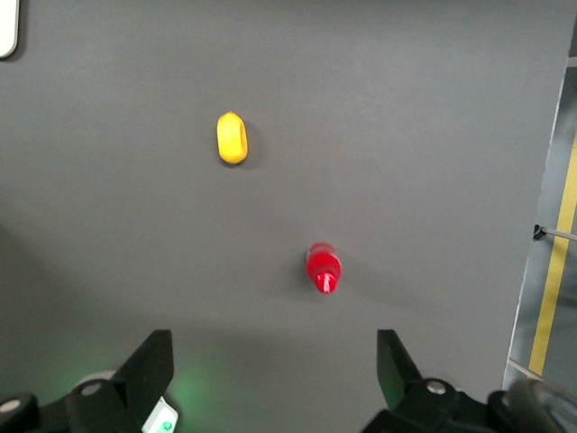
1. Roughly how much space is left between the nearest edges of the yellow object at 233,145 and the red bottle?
18.0 cm
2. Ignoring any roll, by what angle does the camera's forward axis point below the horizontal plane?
86°
